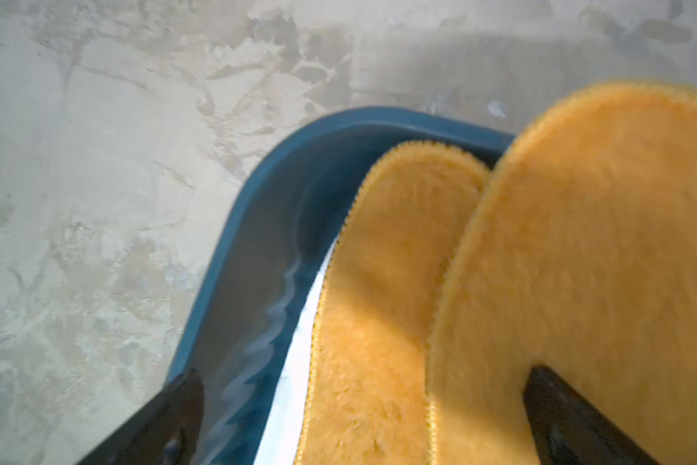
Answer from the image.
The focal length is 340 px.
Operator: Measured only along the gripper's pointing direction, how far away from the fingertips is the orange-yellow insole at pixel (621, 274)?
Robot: 0.6 centimetres or so.
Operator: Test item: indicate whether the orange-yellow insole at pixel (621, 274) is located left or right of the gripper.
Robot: The orange-yellow insole at pixel (621, 274)? right.
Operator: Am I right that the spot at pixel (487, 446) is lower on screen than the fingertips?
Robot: Yes.
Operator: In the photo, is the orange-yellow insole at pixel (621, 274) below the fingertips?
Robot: No.
